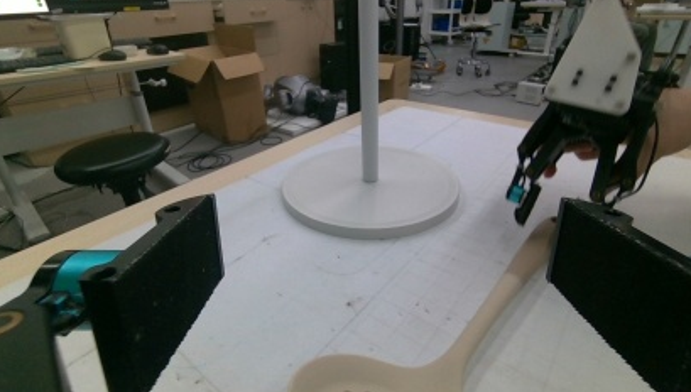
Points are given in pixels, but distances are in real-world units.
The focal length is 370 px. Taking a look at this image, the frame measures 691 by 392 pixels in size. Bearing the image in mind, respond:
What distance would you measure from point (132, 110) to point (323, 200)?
1840 millimetres

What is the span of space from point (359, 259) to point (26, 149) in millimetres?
2027

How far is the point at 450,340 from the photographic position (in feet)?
0.837

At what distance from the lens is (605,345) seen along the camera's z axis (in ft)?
0.811

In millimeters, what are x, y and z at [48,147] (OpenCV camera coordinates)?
(-1490, -241, 1829)

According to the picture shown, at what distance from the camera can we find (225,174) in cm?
50.2

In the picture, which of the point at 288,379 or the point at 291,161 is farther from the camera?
the point at 291,161

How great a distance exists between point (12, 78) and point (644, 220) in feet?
5.313

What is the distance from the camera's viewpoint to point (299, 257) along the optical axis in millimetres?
338

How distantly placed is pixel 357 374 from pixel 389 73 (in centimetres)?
226.4

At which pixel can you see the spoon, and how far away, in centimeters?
[497, 301], 28.4 centimeters

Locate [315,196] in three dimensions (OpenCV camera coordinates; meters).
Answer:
(-0.034, 0.001, 0.410)

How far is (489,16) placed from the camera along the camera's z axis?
12.641ft

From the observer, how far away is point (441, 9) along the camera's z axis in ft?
13.274

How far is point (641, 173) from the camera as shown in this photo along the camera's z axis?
29.1cm

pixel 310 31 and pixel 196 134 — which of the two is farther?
pixel 310 31

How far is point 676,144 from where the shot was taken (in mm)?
308

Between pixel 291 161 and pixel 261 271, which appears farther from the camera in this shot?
pixel 291 161
